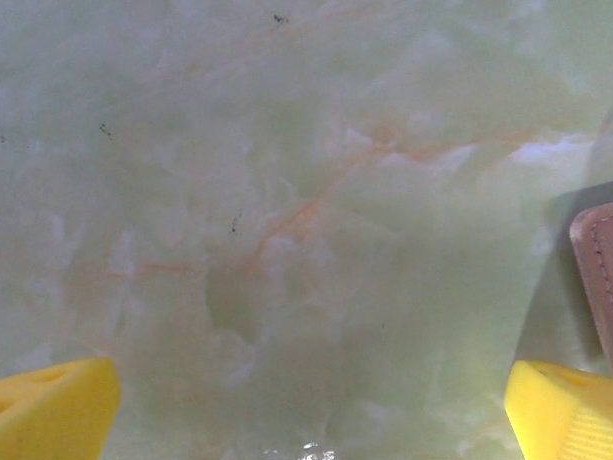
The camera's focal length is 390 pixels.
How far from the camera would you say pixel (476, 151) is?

9.3 cm

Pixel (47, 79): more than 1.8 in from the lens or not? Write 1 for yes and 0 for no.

1

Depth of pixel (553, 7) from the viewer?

9.1 cm

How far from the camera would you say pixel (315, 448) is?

9.8 cm

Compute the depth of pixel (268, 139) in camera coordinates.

9.8 cm

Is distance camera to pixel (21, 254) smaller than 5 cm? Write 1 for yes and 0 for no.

0

